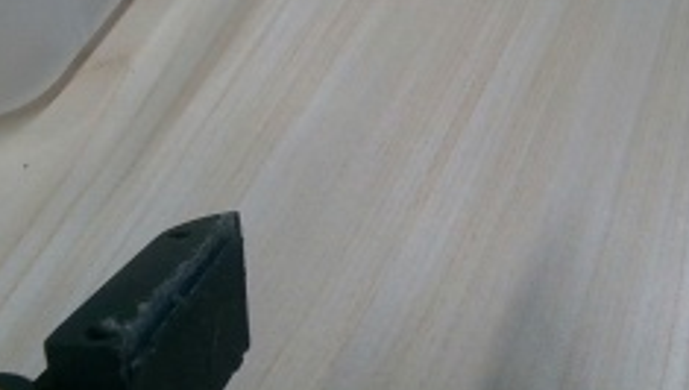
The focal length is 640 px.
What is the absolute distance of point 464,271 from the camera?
0.478 feet

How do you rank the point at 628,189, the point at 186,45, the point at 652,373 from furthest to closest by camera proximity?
1. the point at 186,45
2. the point at 628,189
3. the point at 652,373

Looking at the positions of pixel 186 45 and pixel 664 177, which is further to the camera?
pixel 186 45

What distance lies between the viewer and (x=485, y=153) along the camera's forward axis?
0.529 ft

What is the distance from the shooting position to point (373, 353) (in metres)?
0.136

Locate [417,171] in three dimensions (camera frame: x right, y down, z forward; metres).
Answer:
(0.019, -0.006, 0.159)

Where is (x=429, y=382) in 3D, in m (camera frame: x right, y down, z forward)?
(0.018, 0.040, 0.133)

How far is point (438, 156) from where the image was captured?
0.161m

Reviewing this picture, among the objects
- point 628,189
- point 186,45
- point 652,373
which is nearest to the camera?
point 652,373

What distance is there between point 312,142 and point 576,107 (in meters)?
0.072

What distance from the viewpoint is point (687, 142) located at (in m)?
0.163

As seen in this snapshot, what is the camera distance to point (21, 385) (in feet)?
0.216

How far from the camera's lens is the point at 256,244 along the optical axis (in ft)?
0.490

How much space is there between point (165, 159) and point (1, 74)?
37mm

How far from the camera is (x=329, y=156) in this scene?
0.161m

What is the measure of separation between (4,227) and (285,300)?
65mm

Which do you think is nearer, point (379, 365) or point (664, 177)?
point (379, 365)

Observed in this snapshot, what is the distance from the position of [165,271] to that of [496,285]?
0.088 metres

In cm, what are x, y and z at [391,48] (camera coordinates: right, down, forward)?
(1.4, -4.1, 17.8)

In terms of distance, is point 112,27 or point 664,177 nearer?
point 664,177

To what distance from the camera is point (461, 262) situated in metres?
0.147

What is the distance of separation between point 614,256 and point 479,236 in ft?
0.109

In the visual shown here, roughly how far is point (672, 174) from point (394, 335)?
8.6cm
